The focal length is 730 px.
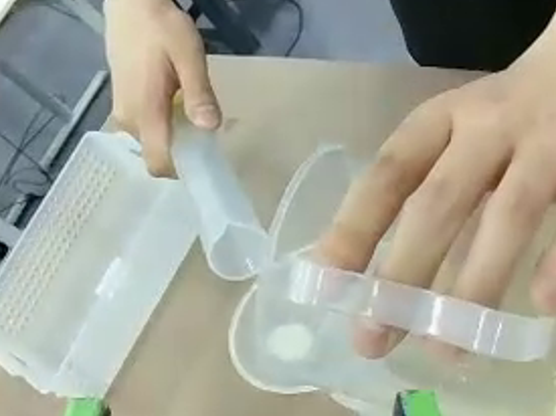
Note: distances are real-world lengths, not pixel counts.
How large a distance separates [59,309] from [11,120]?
9.365 feet

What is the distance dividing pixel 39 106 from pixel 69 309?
2684mm

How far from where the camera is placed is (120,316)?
722 millimetres

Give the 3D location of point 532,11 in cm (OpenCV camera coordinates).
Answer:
(21.7, -16.7, 58.2)

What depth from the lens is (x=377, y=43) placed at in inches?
90.55

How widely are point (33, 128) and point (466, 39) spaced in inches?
114.59

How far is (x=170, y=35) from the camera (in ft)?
1.65

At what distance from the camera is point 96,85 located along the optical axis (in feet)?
10.05

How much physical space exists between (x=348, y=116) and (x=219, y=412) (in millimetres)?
326

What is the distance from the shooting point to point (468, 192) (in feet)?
0.86

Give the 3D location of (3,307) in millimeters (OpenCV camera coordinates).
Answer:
(-329, 119, 828)

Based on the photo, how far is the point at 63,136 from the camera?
3041 millimetres

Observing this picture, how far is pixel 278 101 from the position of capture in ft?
2.72

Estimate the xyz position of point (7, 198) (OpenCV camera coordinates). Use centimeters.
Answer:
(-117.7, -4.6, 303.7)

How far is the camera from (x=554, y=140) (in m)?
0.26

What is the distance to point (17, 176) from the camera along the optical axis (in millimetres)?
3101
